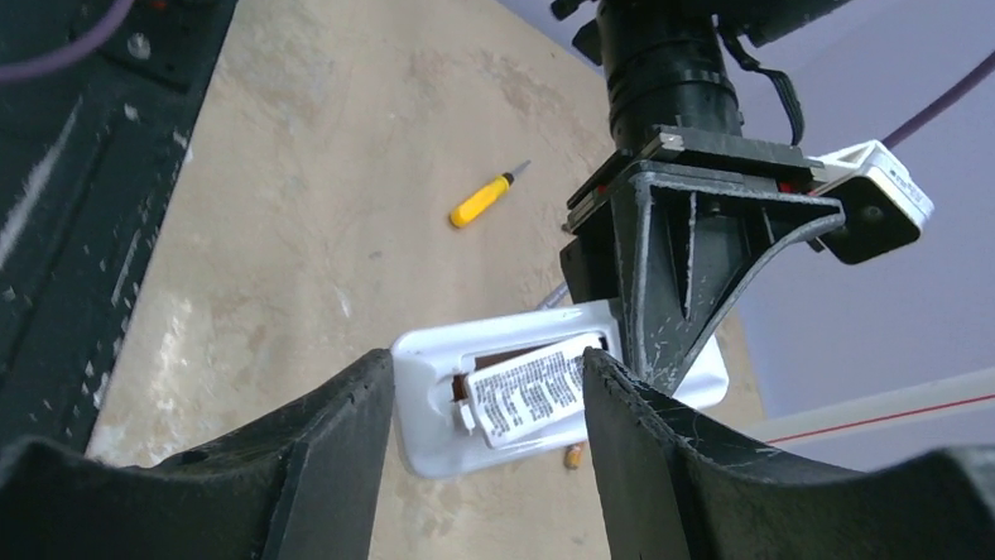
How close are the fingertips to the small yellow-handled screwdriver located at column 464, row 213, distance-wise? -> about 34.4 cm
